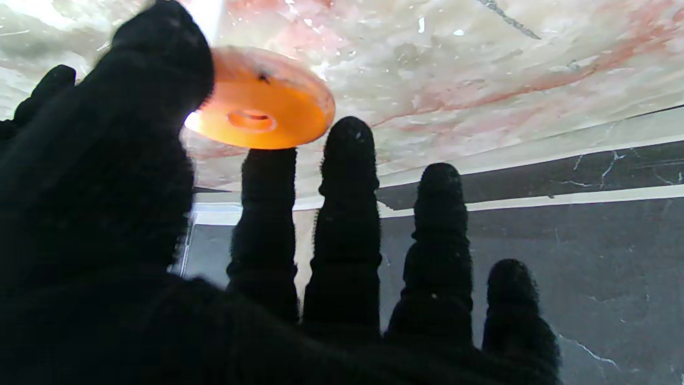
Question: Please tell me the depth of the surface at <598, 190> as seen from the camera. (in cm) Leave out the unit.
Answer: 40.5

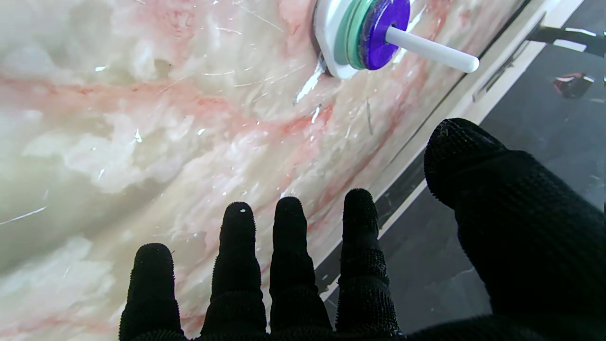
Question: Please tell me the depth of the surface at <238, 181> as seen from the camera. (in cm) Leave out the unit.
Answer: 22.7

